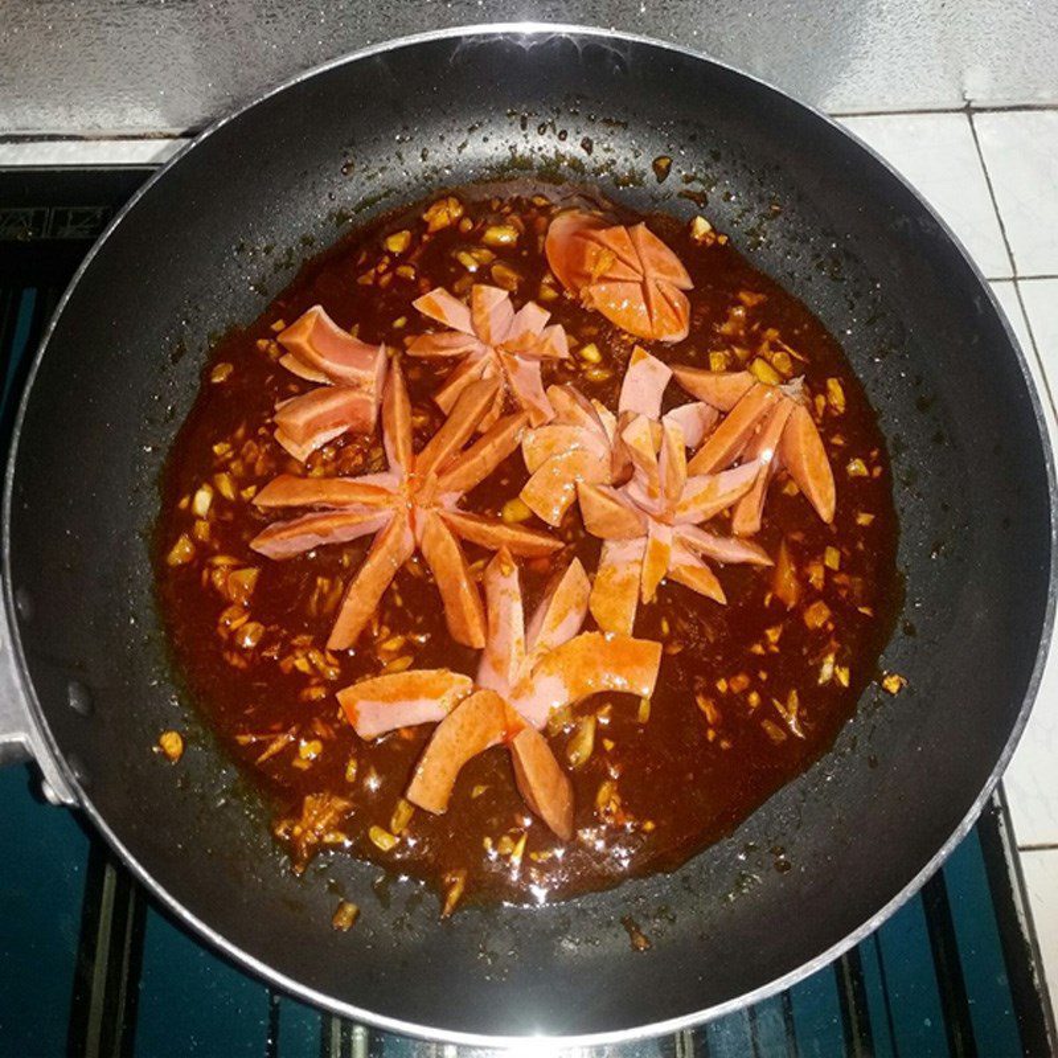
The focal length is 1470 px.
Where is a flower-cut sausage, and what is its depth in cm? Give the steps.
Position in the image: (508, 692)
Edge pixels: (363, 737), (651, 642)
Size in the image = √((651 − 363)² + (737 − 642)²) = 303 px
True size ≈ 8.0 cm
Distance = focal length × true size / size in the image = 1470 × 8.0 / 303 = 38.8 cm
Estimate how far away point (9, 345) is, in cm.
42.3
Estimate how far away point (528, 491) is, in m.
0.41
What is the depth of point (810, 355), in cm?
43.3
